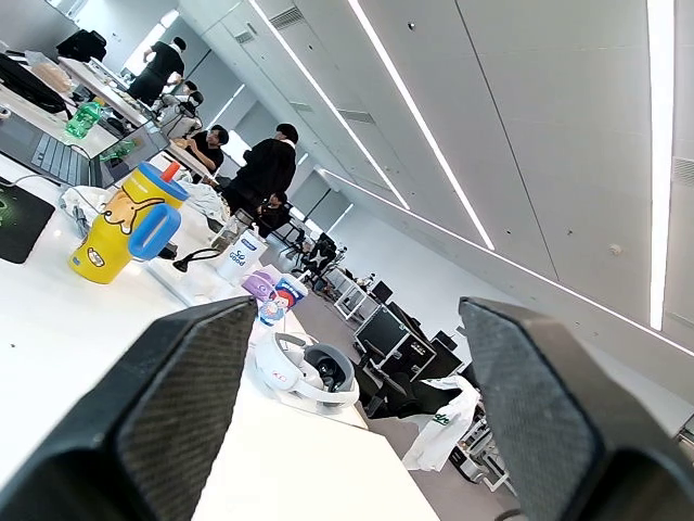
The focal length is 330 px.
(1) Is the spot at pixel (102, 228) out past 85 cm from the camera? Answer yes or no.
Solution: No.
